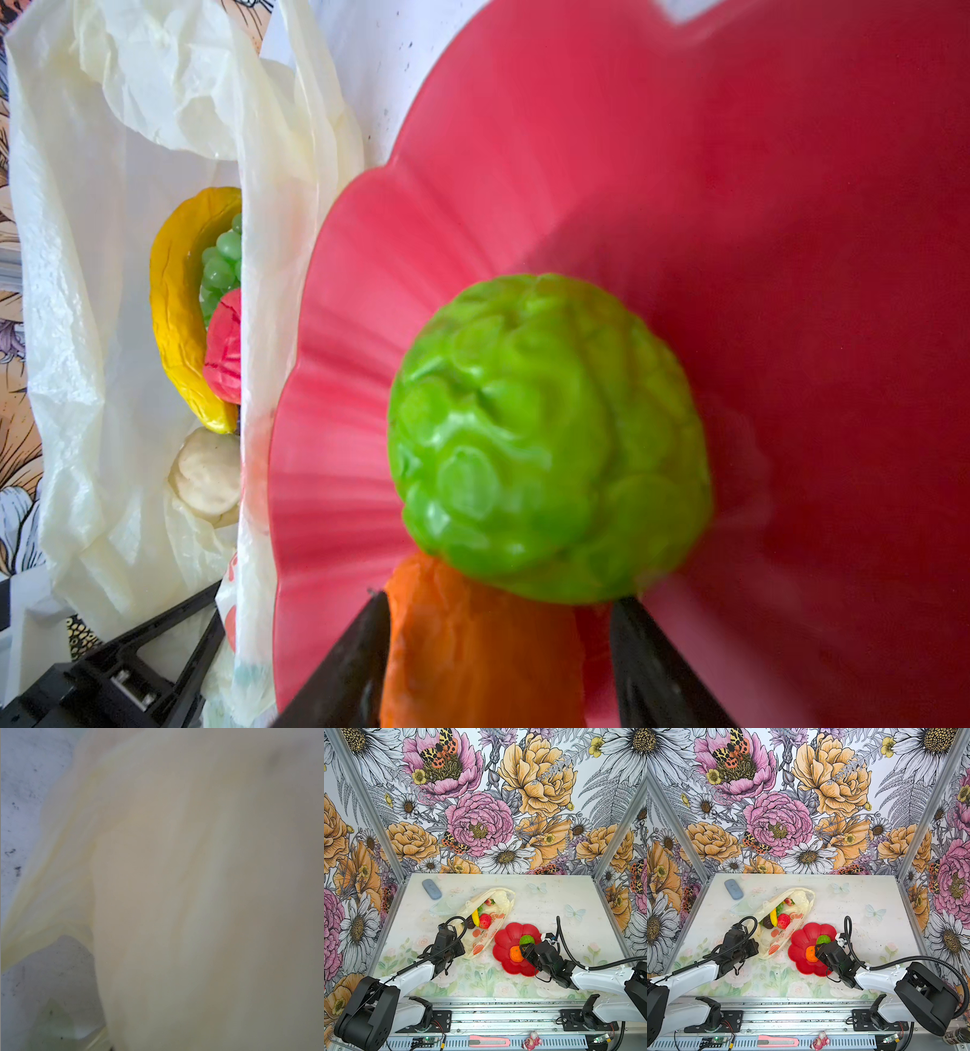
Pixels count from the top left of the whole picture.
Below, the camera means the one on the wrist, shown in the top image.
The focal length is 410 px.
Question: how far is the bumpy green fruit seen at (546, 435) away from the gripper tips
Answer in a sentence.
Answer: The straight-line distance between the gripper tips and the bumpy green fruit seen at (546, 435) is 2 inches.

